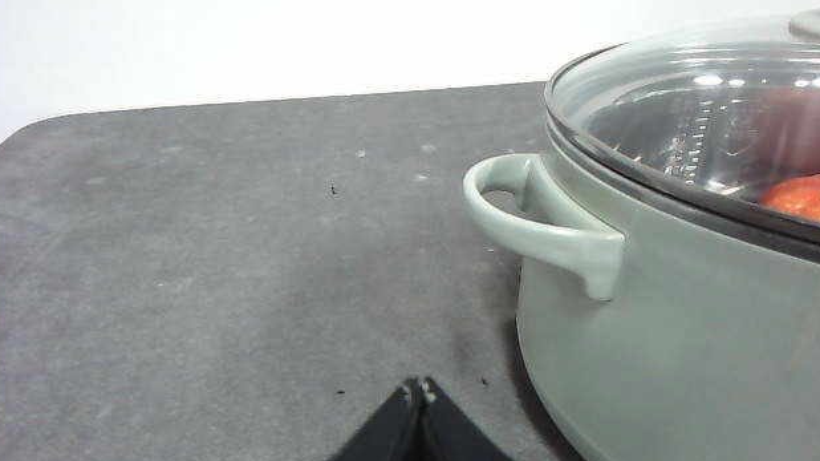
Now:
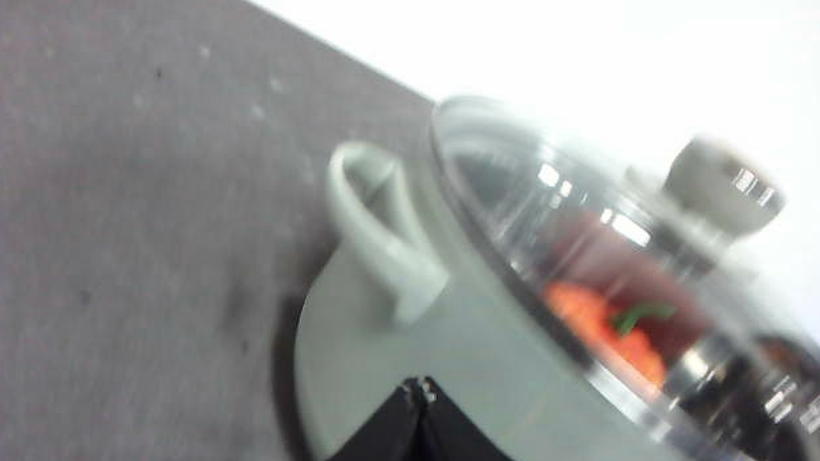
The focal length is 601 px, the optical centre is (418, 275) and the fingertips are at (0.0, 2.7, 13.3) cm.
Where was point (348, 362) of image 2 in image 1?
[573, 359]
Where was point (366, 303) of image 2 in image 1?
[564, 295]
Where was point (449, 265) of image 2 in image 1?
[621, 225]
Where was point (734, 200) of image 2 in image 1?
out of view
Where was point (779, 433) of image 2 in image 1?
out of view
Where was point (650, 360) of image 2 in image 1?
out of view
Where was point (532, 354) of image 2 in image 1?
[776, 266]
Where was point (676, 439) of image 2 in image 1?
out of view
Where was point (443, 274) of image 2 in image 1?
[617, 236]
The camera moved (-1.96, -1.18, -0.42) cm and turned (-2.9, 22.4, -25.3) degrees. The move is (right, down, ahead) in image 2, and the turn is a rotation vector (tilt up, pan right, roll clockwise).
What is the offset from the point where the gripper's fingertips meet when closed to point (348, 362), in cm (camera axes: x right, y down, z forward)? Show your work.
Match in image 1: (573, 359)
Lens distortion: small
Corrected for the turn = (573, 359) rotated by (2.9, -22.4, 25.3) degrees = (298, 334)
Shift in x = 298 - 348 = -50 px
Pixels from centre = 298 - 418 = -120 px
Depth = (focal length · move right - pixels from centre · move ahead) / shift = (601 · (-1.96) - (-120) · (-0.42)) / (-50) = (-1177.96 - 50.4) / (-50) = -1228.36 / (-50) = 24.6 cm
Right of the camera = (x - centre x) · depth / focal length = (348 - 418) · 24.6 / 601 = -2.9 cm
Down from the camera = (y - centre y) · depth / focal length = (362 - 275) · 24.6 / 601 = 3.6 cm
From the fingertips = (right, down, depth) - fingertips = (-2.9, 3.6, 24.6) - (0.0, 2.7, 13.3) = (-2.9, 0.9, 11.3) cm
Would closing now pinch that exact spot? no
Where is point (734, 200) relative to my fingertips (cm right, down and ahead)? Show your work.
Match in image 1: out of view, so can't triangulate
Depth by eye ≈ 23.8 cm
Right of the camera = (x - centre x) · depth / focal length = (734 - 418) · 23.8 / 601 = 12.5 cm
Down from the camera = (y - centre y) · depth / focal length = (200 - 275) · 23.8 / 601 = -3.0 cm
From the fingertips = (right, down, depth) - fingertips = (12.5, -3.0, 23.8) - (0.0, 2.7, 13.3) = (12.5, -5.7, 10.5) cm
Would closing now pinch that exact spot? no
